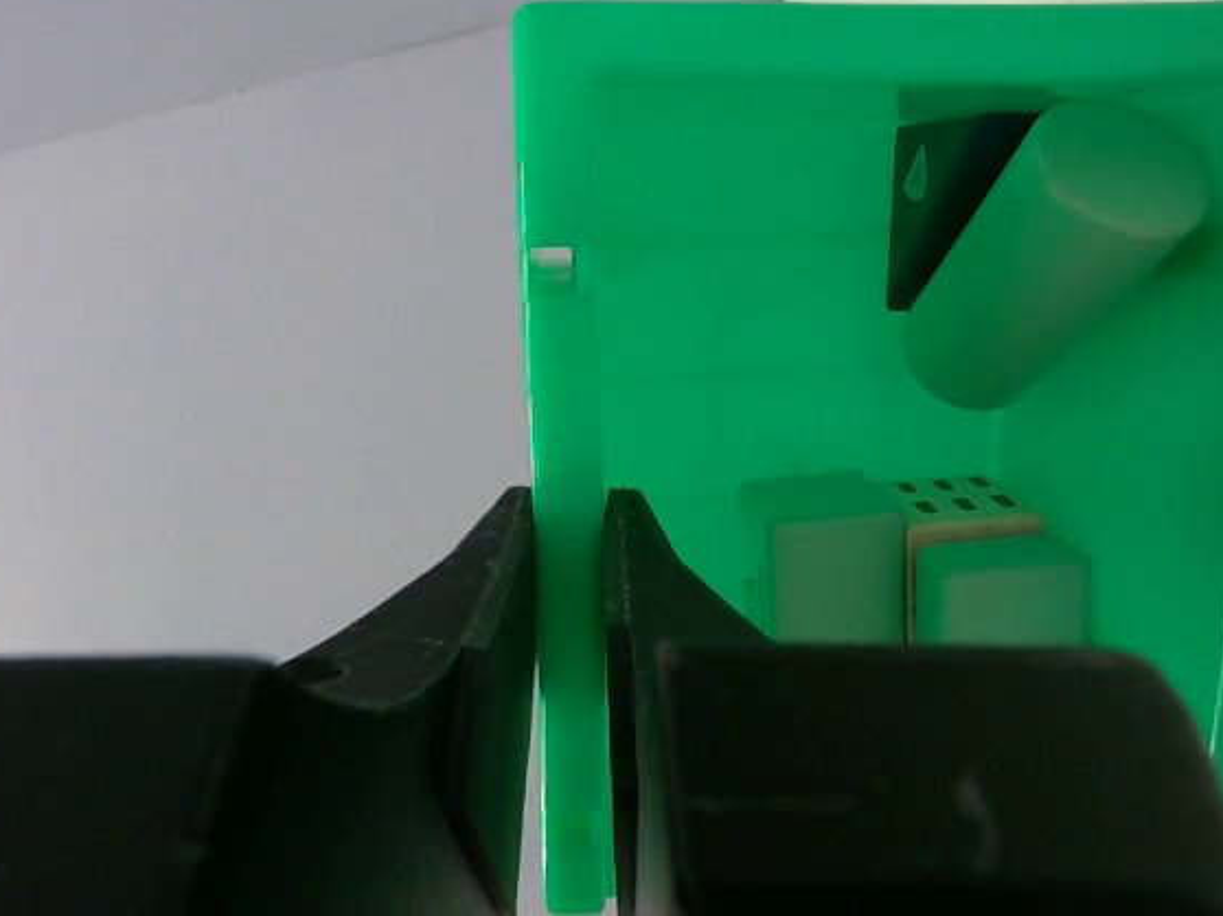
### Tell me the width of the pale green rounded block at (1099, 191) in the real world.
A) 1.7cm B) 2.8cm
B) 2.8cm

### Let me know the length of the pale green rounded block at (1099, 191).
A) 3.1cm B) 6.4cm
B) 6.4cm

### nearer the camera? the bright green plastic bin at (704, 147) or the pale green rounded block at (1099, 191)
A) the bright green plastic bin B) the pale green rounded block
B) the pale green rounded block

